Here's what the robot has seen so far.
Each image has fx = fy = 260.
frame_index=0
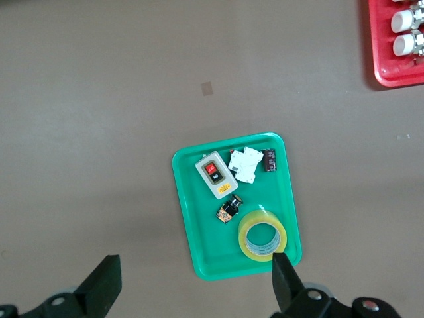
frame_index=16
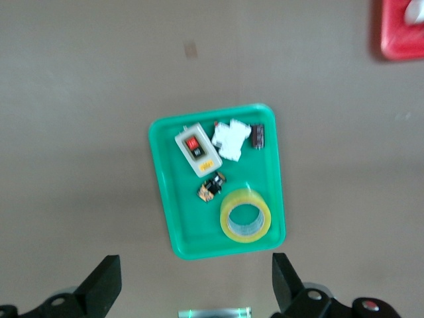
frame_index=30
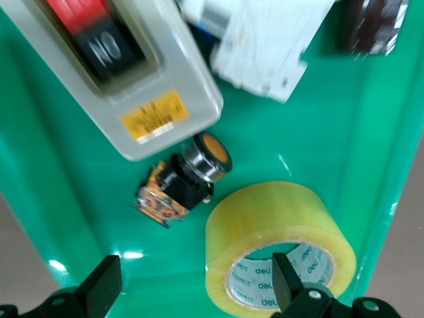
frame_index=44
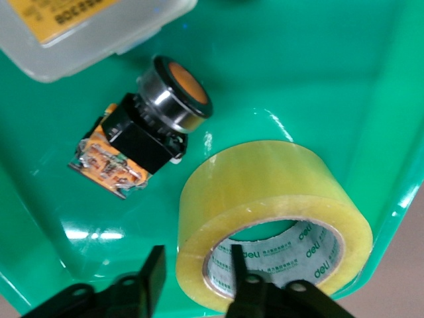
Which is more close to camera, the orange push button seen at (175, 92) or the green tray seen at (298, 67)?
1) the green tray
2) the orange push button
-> 2
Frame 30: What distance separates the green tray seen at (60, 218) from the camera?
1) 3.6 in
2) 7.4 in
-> 2
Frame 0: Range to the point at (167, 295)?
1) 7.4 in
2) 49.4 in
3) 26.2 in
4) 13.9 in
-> 3
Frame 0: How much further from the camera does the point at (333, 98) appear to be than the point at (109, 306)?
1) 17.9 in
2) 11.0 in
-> 1
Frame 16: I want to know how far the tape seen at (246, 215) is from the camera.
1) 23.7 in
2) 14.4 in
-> 1
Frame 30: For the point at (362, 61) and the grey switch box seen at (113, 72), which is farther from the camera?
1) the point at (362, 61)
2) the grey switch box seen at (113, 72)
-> 1
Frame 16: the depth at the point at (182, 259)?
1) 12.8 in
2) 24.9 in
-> 2
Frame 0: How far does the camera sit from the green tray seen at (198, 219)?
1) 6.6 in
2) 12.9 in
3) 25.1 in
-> 3
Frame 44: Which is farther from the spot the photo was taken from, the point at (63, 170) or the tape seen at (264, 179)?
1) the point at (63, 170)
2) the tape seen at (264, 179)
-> 1
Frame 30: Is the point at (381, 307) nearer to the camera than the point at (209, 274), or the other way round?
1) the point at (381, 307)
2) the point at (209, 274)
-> 1
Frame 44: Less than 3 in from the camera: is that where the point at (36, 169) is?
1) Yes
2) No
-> 2
